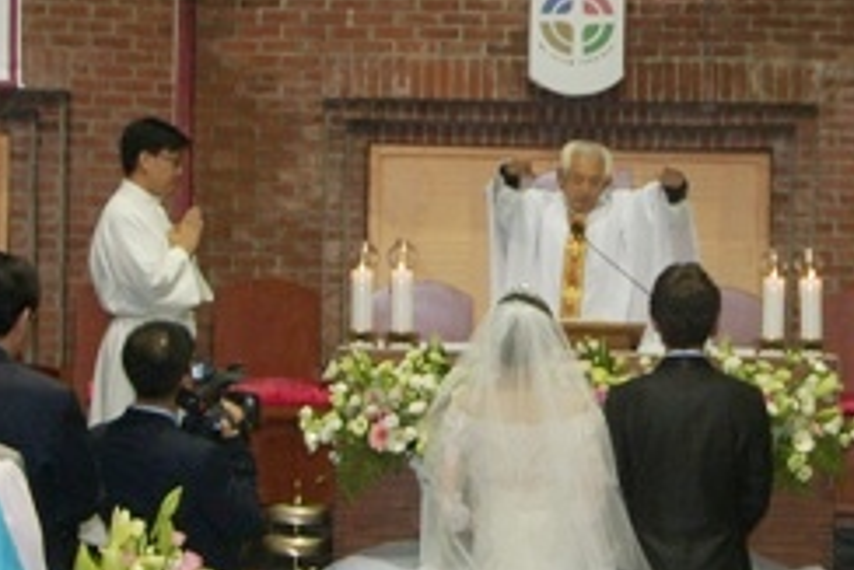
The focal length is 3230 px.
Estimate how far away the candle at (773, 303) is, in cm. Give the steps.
Opposite edges: (774, 251), (773, 344)
True size ≈ 33.4 cm
Size in pixels = √((774 - 773)² + (344 - 251)²) = 93 px
Depth = focal length × true size / size in pixels = 3230 × 33.4 / 93 = 1160.0 cm
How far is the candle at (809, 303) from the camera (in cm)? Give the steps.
Opposite edges: (809, 250), (809, 345)
True size ≈ 36.0 cm
Size in pixels = 345 - 250 = 95 px
Depth = focal length × true size / size in pixels = 3230 × 36.0 / 95 = 1224.0 cm
